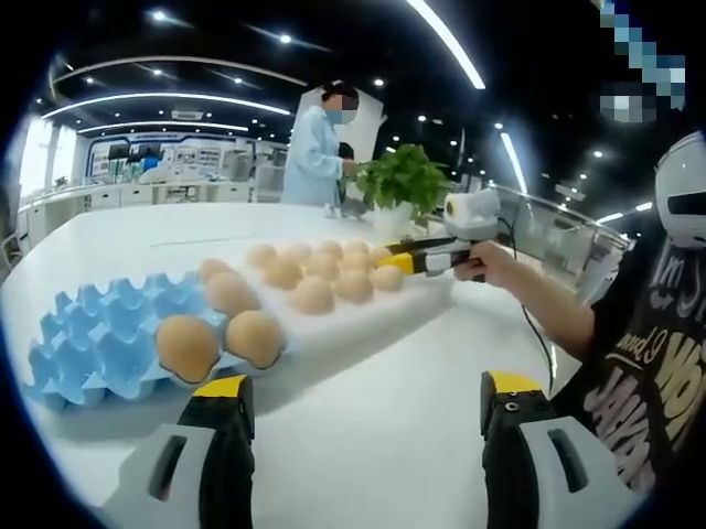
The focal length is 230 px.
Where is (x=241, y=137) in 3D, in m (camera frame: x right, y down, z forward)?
(-2.856, -3.128, 4.317)

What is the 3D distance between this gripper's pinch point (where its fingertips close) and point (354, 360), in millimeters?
69

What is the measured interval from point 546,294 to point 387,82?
3.977m

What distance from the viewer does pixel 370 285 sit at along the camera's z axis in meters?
0.239

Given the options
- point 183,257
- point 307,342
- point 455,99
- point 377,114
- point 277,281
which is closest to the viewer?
point 307,342

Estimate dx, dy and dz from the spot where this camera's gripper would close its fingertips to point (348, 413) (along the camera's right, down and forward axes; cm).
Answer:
(-0.7, 4.5, 0.9)

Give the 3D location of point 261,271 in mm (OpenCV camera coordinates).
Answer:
(-111, 2, 243)

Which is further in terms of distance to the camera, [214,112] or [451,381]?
[214,112]

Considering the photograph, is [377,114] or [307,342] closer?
[307,342]

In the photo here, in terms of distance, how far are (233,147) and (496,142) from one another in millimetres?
5757

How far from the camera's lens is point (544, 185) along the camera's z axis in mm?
3894

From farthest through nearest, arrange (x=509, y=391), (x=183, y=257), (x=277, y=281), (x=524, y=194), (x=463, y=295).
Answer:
(x=524, y=194)
(x=463, y=295)
(x=183, y=257)
(x=277, y=281)
(x=509, y=391)

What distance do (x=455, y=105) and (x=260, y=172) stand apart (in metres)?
3.149

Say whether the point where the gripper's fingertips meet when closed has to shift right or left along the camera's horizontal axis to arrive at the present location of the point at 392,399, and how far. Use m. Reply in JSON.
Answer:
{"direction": "right", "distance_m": 0.025}

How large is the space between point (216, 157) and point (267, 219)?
217.61 inches

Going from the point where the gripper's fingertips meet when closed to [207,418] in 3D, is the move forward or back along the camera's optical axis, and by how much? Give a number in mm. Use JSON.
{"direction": "back", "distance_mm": 65}

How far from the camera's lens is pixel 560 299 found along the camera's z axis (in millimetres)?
258

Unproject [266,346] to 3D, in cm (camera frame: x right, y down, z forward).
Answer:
(-6.0, 4.8, 13.3)

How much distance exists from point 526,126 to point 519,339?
4.082m

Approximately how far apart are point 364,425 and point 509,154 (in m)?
5.011

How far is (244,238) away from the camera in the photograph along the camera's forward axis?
456 millimetres

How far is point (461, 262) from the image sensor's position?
32.3cm

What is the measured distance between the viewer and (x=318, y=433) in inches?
4.48

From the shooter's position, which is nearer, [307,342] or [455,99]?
[307,342]

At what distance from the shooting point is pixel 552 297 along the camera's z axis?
267 millimetres

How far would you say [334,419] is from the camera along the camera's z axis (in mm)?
127

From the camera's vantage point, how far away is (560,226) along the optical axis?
387.9cm
